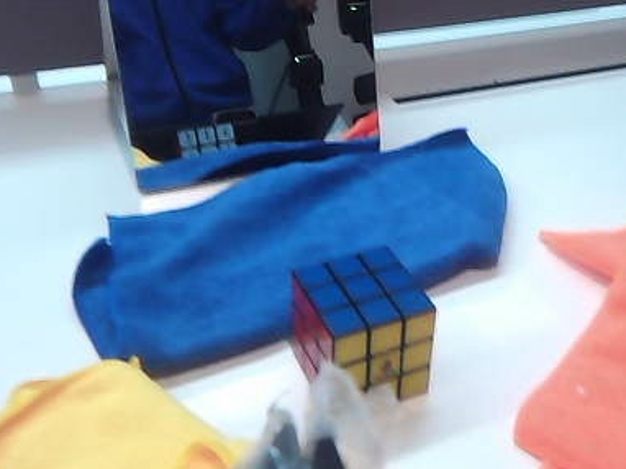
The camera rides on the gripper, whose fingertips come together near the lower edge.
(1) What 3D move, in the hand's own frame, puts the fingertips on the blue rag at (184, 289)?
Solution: 10.7cm to the left / 20.3cm down / 28.4cm forward
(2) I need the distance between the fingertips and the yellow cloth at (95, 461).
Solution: roughly 27.1cm
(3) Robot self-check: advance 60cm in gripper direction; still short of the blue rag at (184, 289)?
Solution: no
